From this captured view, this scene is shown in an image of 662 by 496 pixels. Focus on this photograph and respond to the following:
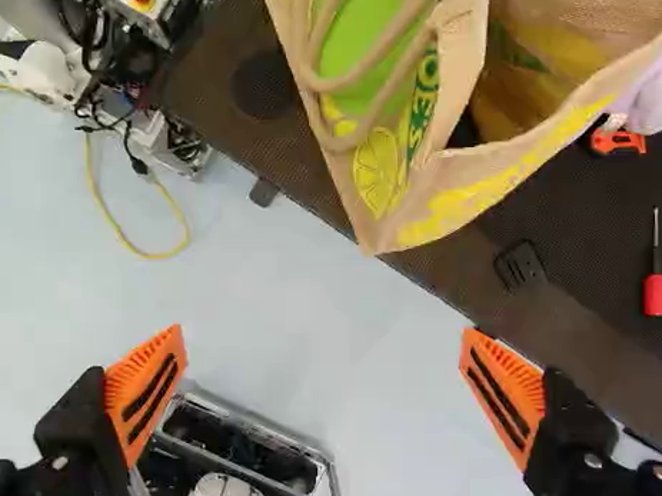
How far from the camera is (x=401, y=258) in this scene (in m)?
0.505

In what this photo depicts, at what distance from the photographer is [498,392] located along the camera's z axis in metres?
0.142

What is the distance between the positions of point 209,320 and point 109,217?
1.456 ft

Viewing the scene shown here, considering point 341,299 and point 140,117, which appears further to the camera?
point 341,299

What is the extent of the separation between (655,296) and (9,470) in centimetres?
72.7

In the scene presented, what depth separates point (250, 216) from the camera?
42.97 inches

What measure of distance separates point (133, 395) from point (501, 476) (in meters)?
1.424

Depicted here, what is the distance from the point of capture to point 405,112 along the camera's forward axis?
35.6 cm

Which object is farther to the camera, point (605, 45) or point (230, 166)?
point (230, 166)

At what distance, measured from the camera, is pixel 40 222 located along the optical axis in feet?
3.354

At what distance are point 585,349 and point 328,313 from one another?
70.3cm

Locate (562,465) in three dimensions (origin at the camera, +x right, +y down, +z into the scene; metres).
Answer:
(0.073, 0.069, 0.106)

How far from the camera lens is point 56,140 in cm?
103.7

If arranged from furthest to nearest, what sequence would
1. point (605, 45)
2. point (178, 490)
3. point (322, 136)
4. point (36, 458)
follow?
point (36, 458)
point (178, 490)
point (322, 136)
point (605, 45)

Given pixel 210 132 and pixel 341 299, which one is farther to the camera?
pixel 341 299

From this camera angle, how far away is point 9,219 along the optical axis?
3.315ft

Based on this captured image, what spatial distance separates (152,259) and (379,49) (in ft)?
3.211

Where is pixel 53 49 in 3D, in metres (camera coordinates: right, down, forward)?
(-0.477, -0.342, 0.583)

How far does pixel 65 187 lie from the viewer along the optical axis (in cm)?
103.5

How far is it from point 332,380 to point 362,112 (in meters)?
0.900

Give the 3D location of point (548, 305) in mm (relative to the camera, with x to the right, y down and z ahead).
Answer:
(331, 88, 526)

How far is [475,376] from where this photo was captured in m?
0.165

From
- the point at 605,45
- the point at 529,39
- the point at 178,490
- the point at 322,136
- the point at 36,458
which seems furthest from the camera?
the point at 36,458
